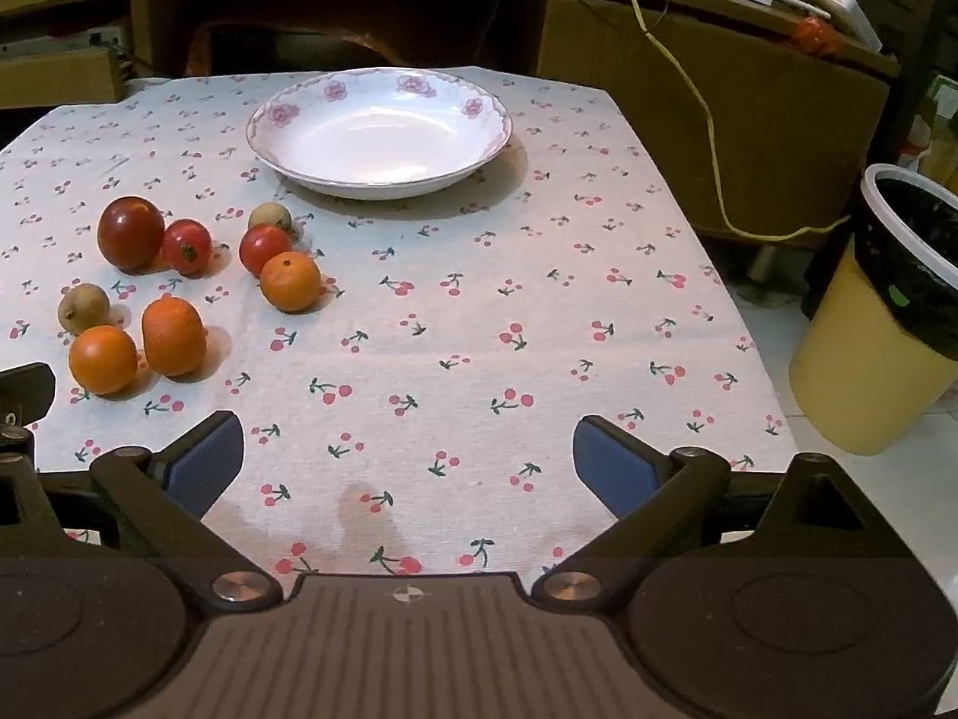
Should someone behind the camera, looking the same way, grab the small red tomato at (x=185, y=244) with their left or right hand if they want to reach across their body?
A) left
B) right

B

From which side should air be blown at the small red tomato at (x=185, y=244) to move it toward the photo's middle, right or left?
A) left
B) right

A

